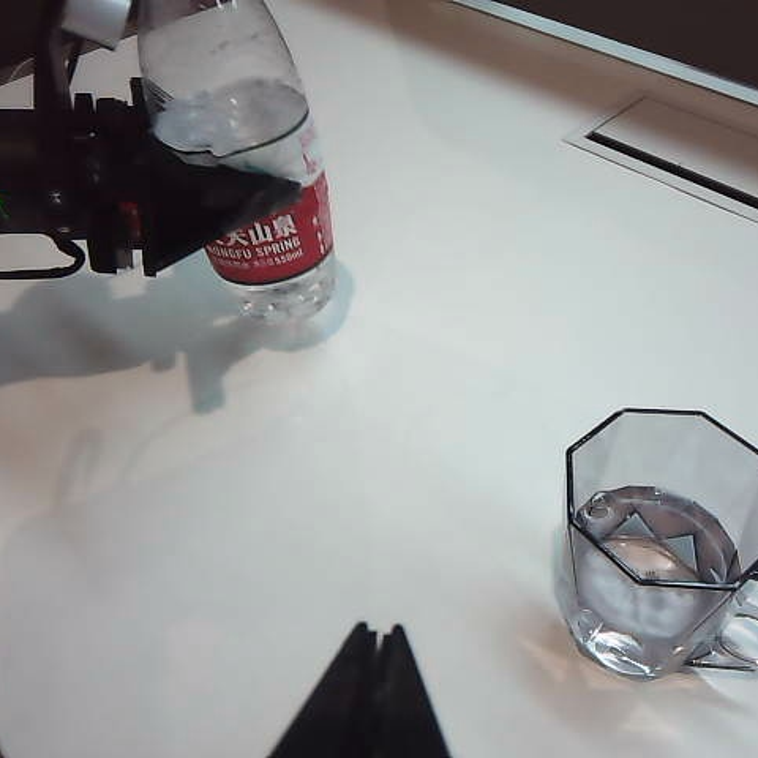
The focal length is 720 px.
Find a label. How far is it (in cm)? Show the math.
Pixel: (288, 240)
Edges: (224, 279), (329, 212)
Size in pixels = sqrt((329 - 224)^2 + (279 - 212)^2) = 125 px
Physical size: about 7.0 cm
Depth = focal length * physical size / size in pixels = 720 * 7.0 / 125 = 40.3 cm
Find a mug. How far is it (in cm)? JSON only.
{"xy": [698, 564], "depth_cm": 33.1}
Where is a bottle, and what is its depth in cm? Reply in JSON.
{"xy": [221, 79], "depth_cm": 30.8}
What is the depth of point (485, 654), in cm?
33.3
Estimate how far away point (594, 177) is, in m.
0.586
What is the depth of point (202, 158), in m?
0.326
